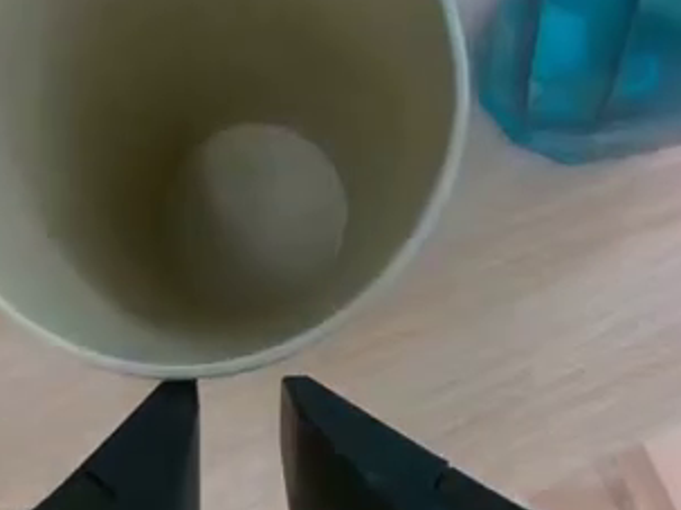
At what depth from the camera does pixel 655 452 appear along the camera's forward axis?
1.218 feet

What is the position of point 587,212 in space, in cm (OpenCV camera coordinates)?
(6.9, -1.2, 23.2)

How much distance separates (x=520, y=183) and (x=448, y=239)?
0.026 m

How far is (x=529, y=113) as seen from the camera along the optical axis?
0.213m

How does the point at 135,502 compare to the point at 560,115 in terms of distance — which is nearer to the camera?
the point at 135,502

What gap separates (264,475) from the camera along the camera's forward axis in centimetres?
22.4

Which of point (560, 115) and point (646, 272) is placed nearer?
point (560, 115)

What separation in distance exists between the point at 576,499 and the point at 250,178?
0.240 metres

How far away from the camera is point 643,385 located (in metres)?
0.229

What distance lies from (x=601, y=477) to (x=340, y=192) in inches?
8.73

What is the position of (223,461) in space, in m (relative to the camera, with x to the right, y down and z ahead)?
(-0.036, 0.064, 0.224)

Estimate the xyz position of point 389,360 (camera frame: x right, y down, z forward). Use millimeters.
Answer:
(14, 32, 227)

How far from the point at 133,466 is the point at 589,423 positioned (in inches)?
7.19

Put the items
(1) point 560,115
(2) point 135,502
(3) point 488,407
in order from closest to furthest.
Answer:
(2) point 135,502 → (1) point 560,115 → (3) point 488,407

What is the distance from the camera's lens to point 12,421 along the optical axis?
22.3 centimetres

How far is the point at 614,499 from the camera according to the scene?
0.369m

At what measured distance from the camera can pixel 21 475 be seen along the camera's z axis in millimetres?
221

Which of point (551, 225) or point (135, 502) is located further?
point (551, 225)

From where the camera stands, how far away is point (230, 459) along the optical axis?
0.735 feet

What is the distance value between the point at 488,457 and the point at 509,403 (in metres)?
0.017

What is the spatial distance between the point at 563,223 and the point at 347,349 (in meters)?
0.072

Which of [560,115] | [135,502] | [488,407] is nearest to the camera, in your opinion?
[135,502]

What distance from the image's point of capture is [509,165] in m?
0.232
